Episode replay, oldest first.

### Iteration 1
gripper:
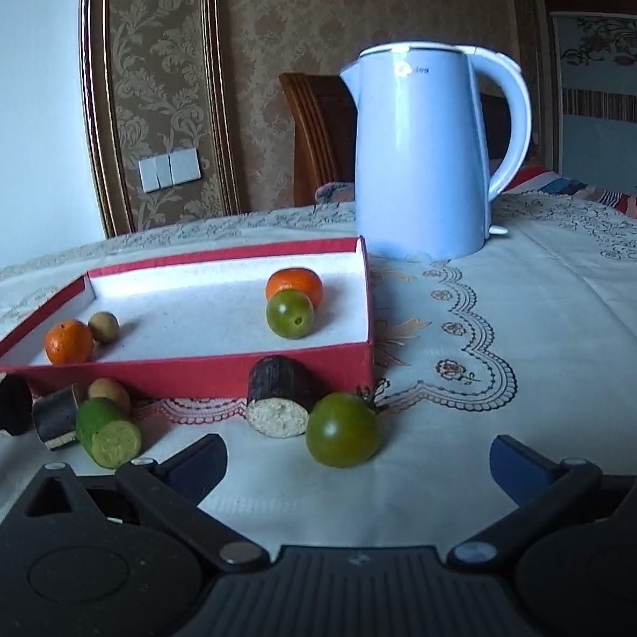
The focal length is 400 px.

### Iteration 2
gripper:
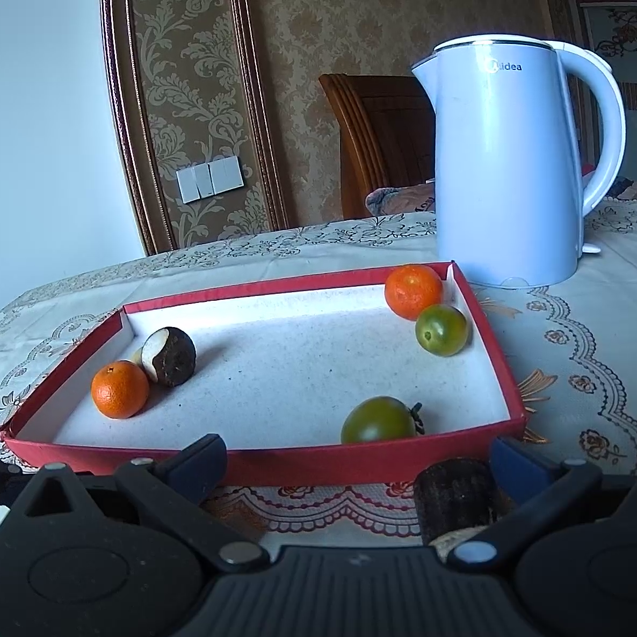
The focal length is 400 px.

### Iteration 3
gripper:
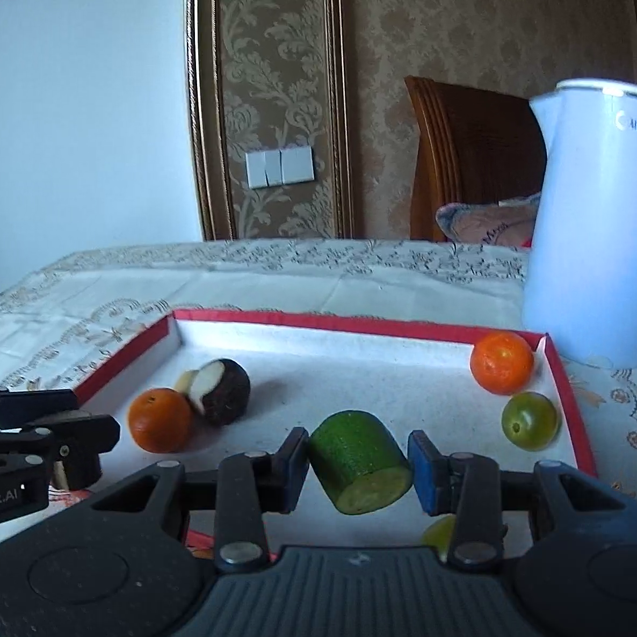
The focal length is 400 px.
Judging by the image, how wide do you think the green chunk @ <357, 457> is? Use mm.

28 millimeters

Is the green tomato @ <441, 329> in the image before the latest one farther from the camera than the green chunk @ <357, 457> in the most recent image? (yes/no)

Yes

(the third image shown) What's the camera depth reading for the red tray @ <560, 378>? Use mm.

233 millimeters

